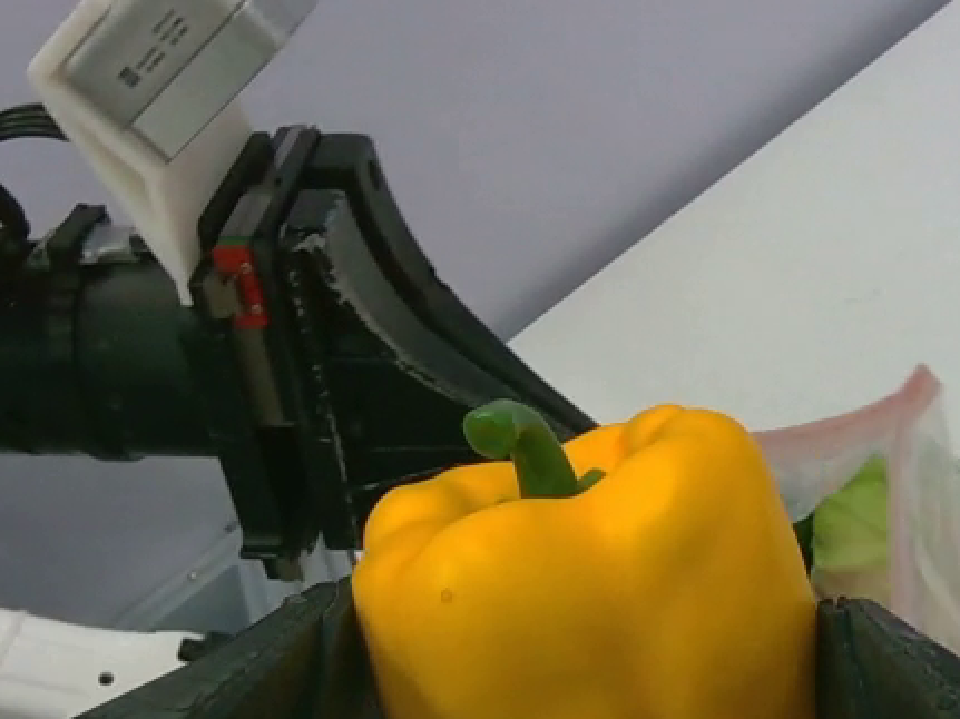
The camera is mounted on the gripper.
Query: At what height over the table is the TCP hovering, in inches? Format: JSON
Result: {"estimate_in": 13.5}
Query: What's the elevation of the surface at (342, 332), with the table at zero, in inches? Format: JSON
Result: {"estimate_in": 13.5}
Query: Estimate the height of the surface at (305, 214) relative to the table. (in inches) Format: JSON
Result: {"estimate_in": 14.5}
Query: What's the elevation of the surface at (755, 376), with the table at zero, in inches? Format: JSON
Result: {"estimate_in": 0.0}
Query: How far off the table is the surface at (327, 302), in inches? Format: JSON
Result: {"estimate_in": 13.8}
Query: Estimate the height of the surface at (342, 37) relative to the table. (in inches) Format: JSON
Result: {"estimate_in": 9.5}
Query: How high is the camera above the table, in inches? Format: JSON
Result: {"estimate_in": 18.2}
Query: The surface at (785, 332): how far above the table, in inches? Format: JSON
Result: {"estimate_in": 0.0}
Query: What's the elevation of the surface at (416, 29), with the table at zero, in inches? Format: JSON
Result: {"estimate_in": 8.6}
